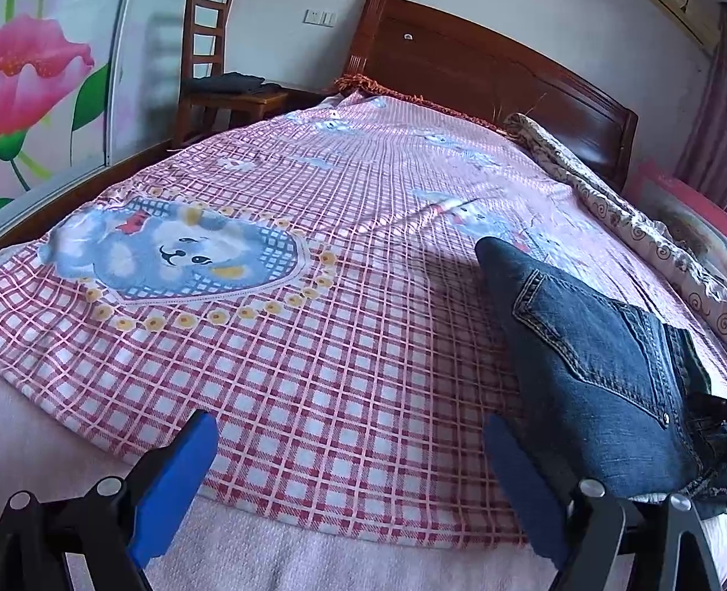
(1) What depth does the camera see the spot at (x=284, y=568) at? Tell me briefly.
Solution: Close to 9.0cm.
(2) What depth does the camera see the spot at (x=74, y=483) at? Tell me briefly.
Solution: Close to 8.1cm.
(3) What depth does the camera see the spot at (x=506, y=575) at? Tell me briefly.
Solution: Close to 10.4cm.
